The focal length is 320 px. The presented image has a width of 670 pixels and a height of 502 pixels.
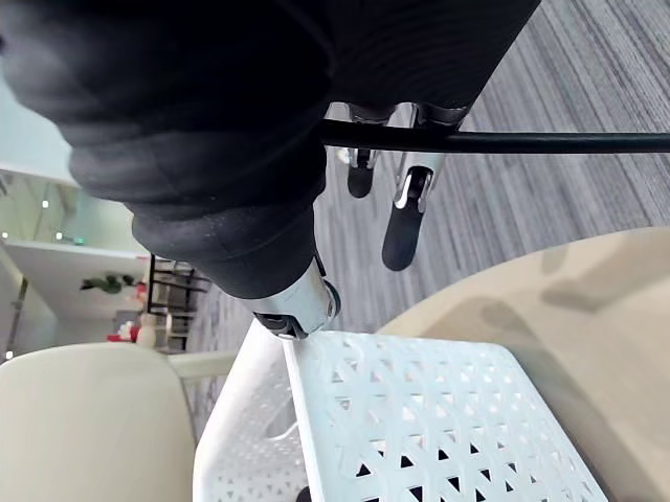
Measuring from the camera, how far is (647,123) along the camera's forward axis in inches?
20.69

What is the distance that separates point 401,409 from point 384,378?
0.012m

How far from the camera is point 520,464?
0.120 m

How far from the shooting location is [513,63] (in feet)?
2.474

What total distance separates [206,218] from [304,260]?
0.102 ft

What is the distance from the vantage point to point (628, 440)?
12.9 cm

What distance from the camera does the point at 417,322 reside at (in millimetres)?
245

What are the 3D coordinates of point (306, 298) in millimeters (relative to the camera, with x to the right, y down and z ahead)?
(-6, 11, 95)

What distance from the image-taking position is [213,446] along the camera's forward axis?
23.0 centimetres

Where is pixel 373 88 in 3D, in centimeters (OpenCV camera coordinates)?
(1.0, -3.9, 7.2)

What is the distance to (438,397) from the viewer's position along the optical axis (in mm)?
127

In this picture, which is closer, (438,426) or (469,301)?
(438,426)

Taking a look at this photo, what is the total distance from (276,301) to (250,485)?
0.785ft

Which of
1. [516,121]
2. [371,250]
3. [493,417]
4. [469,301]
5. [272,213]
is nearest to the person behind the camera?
[272,213]

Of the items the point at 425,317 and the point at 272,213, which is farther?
the point at 425,317

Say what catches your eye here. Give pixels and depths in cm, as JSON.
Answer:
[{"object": "basket wall", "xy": [419, 418], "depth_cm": 11.6}]

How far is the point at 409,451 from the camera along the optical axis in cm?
10.4

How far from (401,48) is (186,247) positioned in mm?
56
